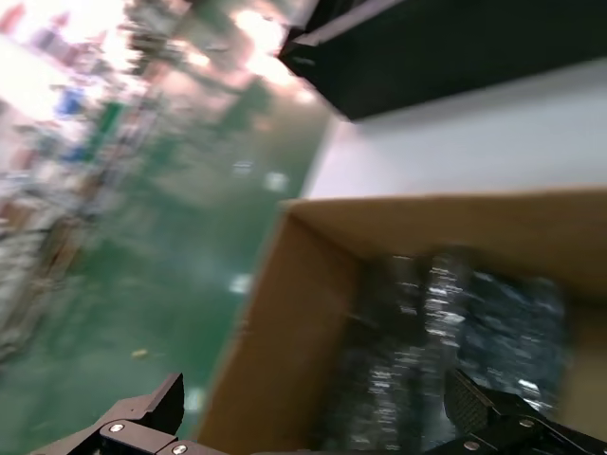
Who's farther from the camera here, the spot at pixel (248, 255) or the spot at pixel (212, 173)? The spot at pixel (212, 173), by depth.
Can the camera see the packaging right now? Write 1 for yes and 0 for no. 1
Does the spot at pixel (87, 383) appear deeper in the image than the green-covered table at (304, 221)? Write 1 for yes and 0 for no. I don't see a green-covered table.
Estimate the depth separation of the spot at pixel (139, 365) relative to the spot at pixel (370, 113). Looks like 2.16 m.
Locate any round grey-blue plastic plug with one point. I can't see the round grey-blue plastic plug here.
